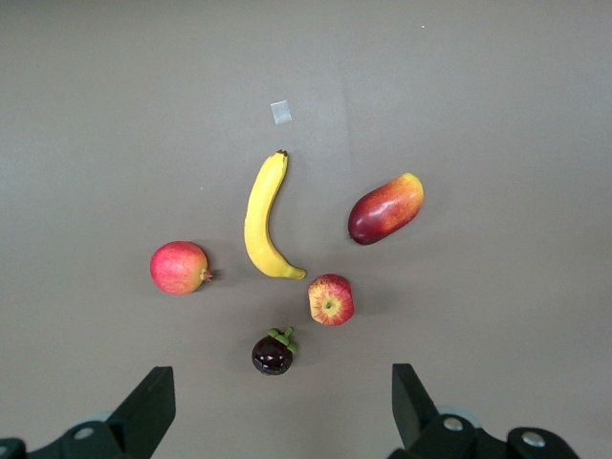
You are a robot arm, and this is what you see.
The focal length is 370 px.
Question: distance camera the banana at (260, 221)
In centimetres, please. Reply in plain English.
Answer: It's roughly 52.2 cm from the lens.

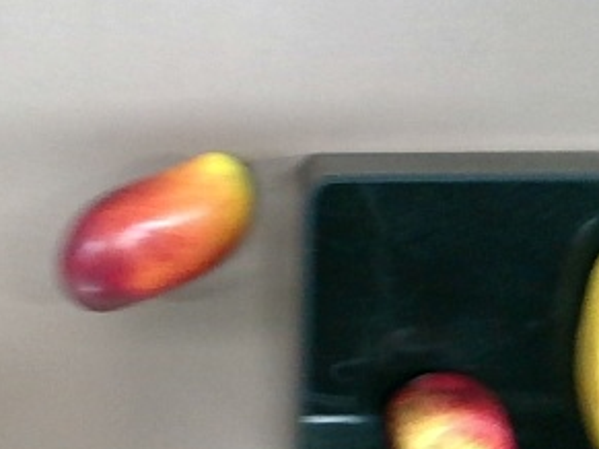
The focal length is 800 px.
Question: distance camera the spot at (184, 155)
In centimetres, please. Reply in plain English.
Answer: It's roughly 46.7 cm from the lens.

